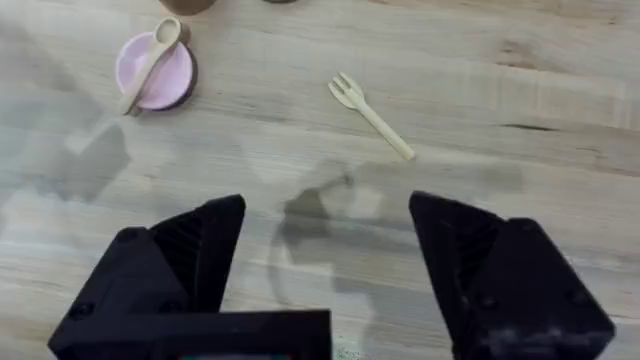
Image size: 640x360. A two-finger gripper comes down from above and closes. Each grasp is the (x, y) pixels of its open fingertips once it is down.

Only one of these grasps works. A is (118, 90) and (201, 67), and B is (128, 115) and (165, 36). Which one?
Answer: A

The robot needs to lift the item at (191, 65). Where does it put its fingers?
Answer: [[151, 29], [169, 114]]

